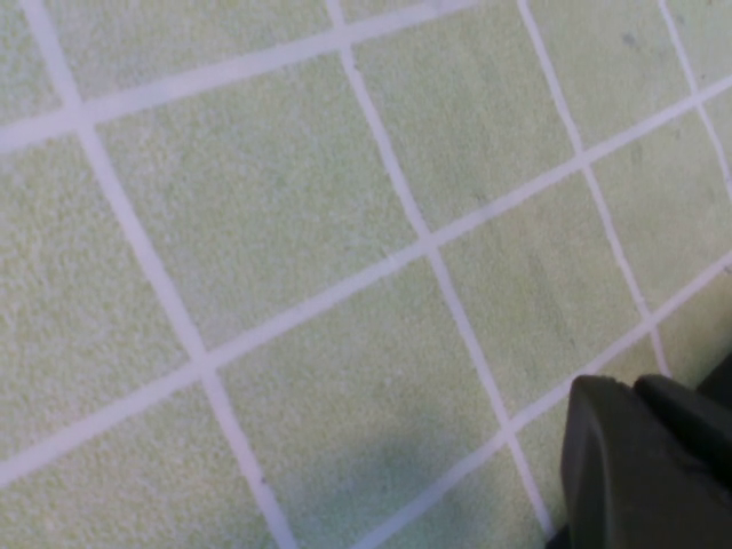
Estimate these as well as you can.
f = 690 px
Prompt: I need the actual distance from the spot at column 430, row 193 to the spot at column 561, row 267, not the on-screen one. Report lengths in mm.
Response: About 34 millimeters

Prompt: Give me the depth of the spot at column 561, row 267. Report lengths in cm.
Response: About 14 centimeters

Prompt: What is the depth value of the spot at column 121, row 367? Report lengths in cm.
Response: About 10 centimeters

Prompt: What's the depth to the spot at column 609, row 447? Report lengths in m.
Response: About 0.08 meters

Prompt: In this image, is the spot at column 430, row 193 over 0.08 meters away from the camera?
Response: Yep

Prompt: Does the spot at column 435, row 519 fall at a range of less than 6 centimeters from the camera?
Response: Nope

